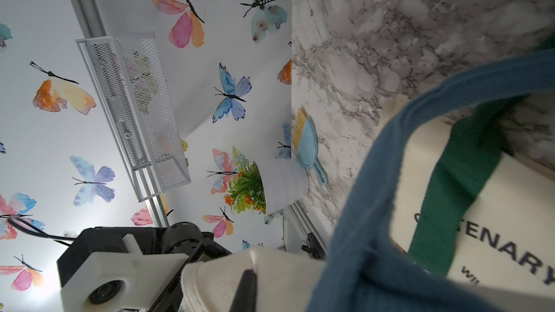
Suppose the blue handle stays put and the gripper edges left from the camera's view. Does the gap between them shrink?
No.
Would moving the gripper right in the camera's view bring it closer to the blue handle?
Yes.
